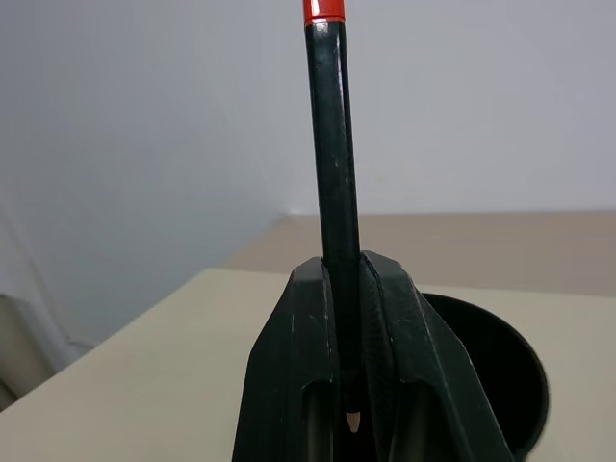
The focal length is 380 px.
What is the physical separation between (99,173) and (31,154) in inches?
7.68

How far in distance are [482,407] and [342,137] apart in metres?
0.062

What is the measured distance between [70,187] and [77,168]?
0.055m

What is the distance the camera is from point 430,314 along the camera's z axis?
69 mm

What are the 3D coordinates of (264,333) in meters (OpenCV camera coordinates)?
(-0.008, 0.018, 0.069)

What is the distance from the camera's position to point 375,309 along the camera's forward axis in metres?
0.072

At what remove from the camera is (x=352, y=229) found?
91 mm

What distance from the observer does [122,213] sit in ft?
2.643

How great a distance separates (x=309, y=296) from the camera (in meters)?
0.074

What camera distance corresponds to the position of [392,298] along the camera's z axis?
7.2cm

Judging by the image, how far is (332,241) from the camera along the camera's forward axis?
91 mm

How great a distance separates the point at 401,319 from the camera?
0.219 feet

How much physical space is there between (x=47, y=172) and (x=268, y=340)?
973 mm

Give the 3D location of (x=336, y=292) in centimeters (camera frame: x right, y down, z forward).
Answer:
(0.7, 1.4, 9.0)

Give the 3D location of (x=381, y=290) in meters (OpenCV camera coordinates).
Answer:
(0.014, 0.011, 0.075)

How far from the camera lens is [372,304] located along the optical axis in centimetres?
7.6
